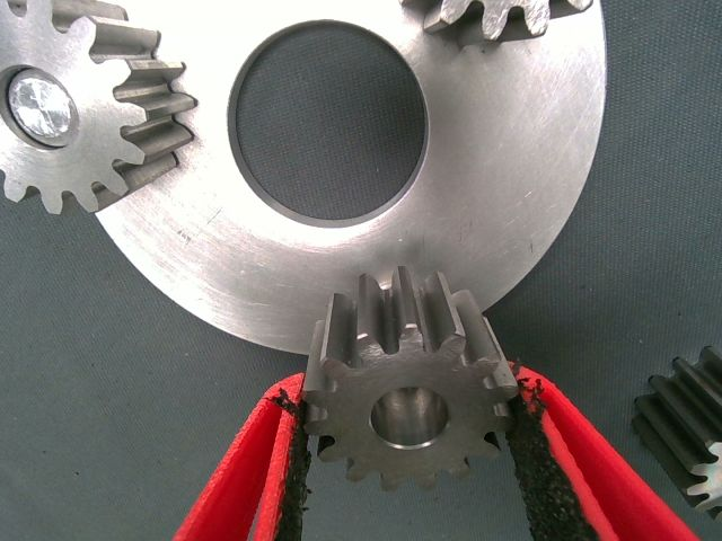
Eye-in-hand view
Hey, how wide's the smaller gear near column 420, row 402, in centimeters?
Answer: about 3.9cm
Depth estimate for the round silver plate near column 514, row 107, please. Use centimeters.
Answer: about 10.6cm
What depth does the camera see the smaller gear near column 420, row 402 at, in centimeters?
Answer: about 8.9cm
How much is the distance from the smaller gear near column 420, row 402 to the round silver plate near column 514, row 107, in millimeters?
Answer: about 74mm
